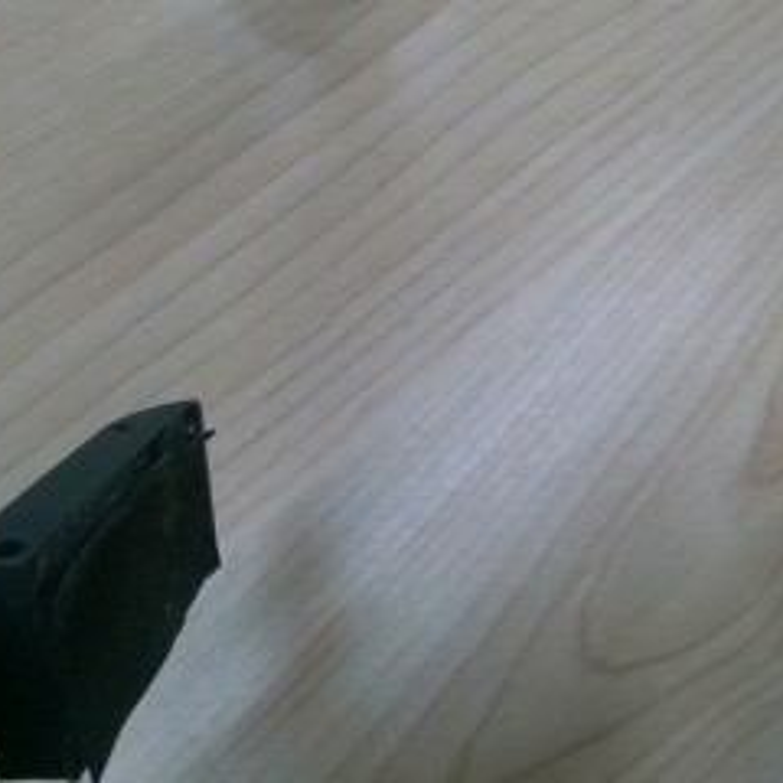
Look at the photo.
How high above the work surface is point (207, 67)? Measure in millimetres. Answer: 0 millimetres
